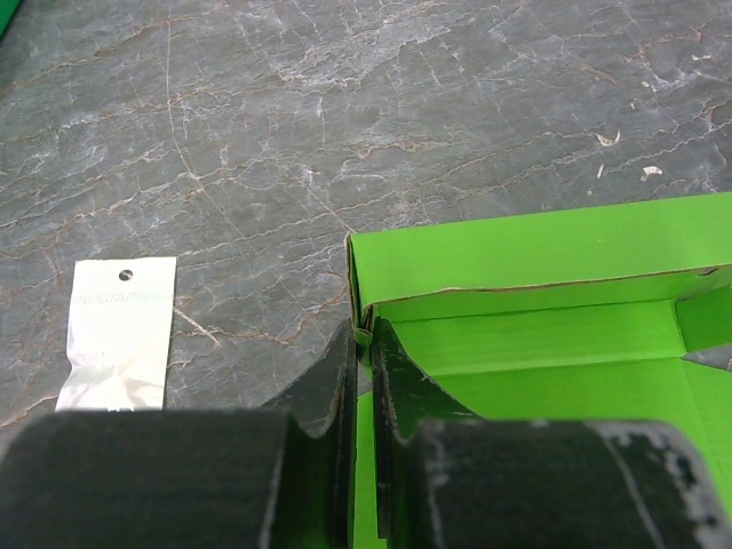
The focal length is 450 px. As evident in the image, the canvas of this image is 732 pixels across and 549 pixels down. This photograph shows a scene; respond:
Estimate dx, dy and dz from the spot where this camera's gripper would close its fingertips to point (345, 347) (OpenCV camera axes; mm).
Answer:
(-5, 0, -29)

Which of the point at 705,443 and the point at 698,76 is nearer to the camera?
the point at 705,443

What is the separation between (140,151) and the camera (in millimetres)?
232

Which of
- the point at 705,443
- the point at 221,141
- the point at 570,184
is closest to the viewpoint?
the point at 705,443

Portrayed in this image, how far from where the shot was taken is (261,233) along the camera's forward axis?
0.685ft

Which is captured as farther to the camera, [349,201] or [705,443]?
[349,201]

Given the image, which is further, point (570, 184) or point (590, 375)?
point (570, 184)

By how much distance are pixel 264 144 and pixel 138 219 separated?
7.1 cm

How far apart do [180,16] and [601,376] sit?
296 millimetres

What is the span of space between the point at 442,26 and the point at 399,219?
122 millimetres

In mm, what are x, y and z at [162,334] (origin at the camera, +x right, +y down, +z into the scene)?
(-91, 26, 194)

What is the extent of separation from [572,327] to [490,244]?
90 millimetres

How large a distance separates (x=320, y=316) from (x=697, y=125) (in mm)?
199

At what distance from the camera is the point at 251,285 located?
7.88 inches

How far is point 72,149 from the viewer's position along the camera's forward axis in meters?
0.236

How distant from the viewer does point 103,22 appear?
0.883ft

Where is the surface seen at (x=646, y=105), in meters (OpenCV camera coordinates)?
(0.135, -0.083, 0.218)

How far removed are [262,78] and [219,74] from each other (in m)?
0.026

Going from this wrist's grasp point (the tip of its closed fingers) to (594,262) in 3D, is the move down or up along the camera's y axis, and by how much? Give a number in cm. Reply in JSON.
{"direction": "up", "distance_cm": 2.3}

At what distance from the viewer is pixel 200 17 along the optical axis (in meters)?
0.264

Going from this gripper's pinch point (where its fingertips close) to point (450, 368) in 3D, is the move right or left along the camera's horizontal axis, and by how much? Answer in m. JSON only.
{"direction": "right", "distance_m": 0.032}

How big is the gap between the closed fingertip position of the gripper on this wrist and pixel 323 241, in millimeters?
69

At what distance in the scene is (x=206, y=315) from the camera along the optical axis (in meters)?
0.197

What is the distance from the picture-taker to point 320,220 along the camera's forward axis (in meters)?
0.209

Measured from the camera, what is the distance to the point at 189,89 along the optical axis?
244 millimetres

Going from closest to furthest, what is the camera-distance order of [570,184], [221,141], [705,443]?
[705,443] < [570,184] < [221,141]

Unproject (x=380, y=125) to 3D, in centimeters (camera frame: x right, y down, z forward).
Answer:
(0.4, -7.6, 22.6)
